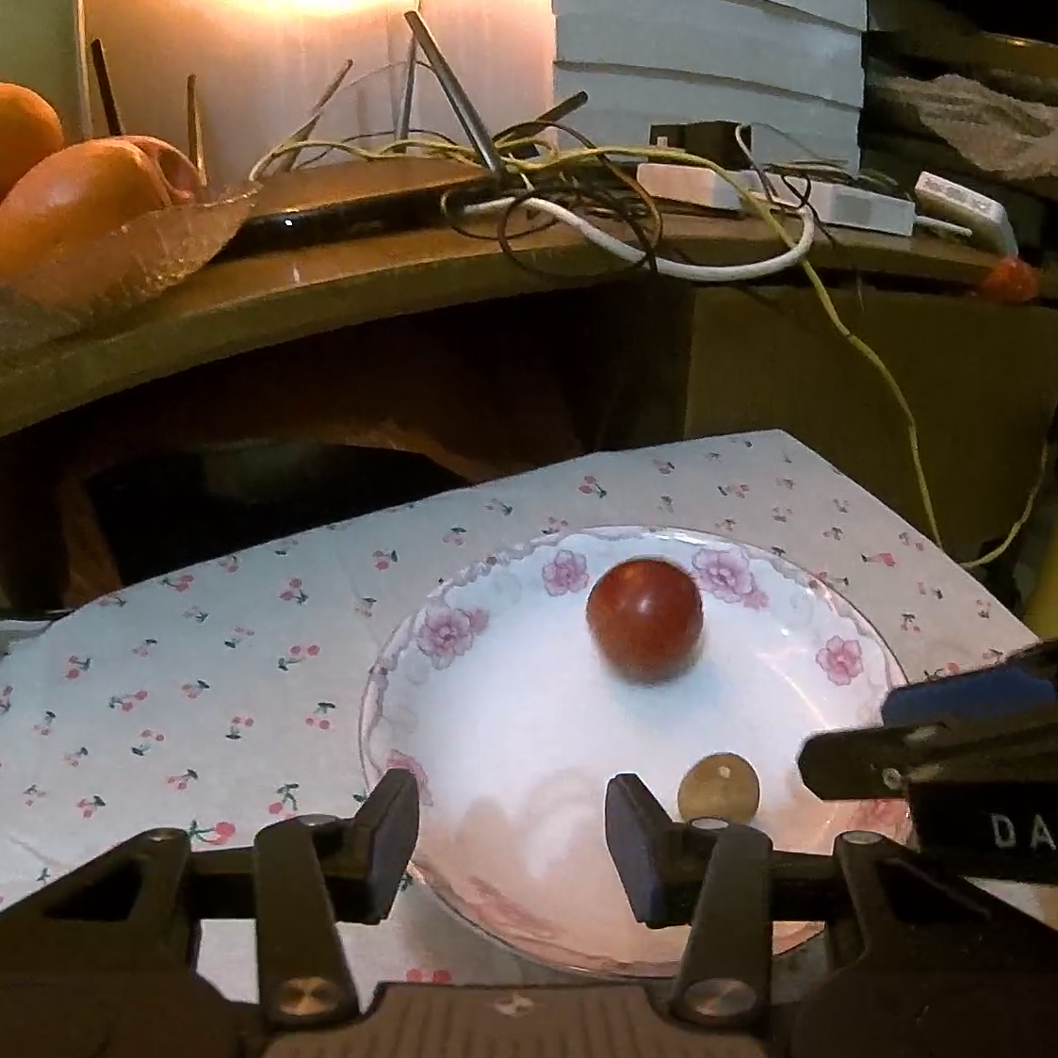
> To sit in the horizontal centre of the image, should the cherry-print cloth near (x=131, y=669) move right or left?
right
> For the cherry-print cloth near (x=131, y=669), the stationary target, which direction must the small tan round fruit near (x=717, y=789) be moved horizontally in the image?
left
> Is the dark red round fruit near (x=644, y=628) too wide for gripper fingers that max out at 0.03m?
yes
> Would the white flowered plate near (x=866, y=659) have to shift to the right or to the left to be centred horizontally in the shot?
left
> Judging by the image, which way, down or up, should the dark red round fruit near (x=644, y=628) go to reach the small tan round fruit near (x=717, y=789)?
down
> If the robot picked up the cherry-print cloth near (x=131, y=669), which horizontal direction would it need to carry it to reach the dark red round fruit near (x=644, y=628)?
right
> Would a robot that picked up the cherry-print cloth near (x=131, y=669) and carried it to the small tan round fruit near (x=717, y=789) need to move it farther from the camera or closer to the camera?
closer
